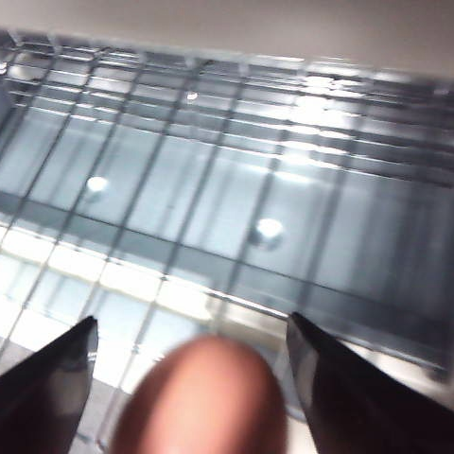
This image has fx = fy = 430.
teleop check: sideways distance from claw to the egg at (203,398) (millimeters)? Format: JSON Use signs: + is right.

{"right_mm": 2}

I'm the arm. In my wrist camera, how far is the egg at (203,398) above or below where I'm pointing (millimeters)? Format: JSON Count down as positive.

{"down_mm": 6}

